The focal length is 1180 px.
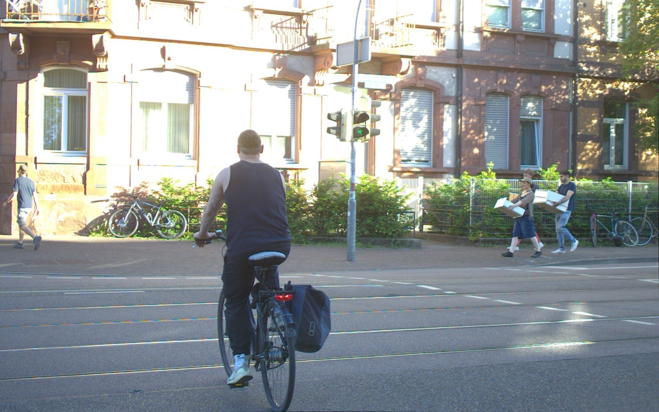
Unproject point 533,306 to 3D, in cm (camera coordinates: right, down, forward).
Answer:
(257, 130, 1465)

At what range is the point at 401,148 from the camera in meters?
30.0

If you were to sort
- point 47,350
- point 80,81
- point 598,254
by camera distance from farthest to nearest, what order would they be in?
point 80,81 > point 598,254 > point 47,350

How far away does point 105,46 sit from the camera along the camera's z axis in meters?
25.4

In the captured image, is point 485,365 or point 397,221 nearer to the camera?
point 485,365

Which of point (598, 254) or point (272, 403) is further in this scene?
point (598, 254)

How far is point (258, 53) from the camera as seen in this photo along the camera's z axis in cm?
2805

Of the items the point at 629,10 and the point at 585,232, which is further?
the point at 629,10

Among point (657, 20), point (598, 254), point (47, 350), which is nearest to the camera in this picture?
point (47, 350)

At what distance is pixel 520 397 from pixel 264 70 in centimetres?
2070

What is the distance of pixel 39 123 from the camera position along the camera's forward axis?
26212 millimetres

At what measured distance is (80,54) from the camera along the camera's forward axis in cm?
2615

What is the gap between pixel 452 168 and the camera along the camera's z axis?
30.8 meters

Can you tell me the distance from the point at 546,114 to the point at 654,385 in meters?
24.2

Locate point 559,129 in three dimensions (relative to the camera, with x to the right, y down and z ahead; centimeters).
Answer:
(639, -196, 3234)

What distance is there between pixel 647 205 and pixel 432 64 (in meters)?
6.51

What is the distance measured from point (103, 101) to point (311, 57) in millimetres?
5431

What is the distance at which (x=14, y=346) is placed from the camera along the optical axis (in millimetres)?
10092

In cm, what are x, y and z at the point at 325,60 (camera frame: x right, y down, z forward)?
(-4, -345, 2886)

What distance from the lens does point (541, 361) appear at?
9.78 m

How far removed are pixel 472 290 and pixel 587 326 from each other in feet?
13.2

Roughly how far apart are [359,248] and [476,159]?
370 inches

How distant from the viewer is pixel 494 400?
8.02m
